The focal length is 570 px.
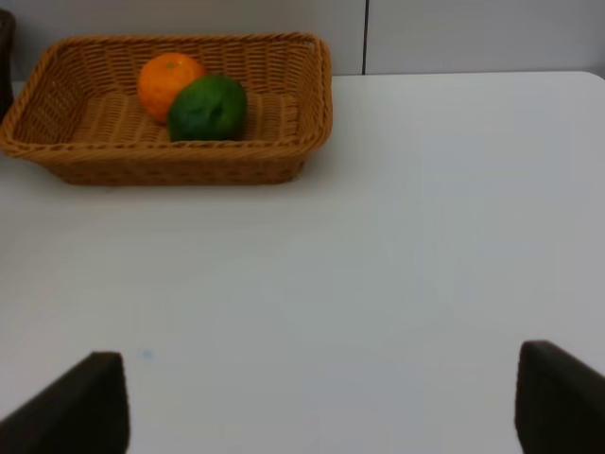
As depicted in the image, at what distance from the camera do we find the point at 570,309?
1.459ft

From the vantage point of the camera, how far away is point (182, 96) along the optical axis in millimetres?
534

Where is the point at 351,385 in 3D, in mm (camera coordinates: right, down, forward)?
(33, 111, 407)

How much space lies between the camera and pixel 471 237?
499 mm

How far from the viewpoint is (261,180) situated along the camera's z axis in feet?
1.791

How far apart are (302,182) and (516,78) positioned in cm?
29.5

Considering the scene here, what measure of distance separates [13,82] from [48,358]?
0.402m

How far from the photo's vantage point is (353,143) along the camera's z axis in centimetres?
59.3

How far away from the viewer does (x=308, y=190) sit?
54.7 centimetres

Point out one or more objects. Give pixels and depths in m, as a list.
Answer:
- tan basket (320, 85): 0.565 m

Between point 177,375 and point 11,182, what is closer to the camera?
point 177,375

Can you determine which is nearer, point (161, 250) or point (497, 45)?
point (161, 250)

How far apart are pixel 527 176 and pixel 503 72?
0.180 m

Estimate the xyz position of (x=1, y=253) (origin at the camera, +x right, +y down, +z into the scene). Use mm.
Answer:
(-262, 22, 503)

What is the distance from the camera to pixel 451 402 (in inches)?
15.61

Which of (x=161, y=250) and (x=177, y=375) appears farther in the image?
(x=161, y=250)

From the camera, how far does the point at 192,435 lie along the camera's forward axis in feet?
1.266

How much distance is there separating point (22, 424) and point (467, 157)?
533 mm
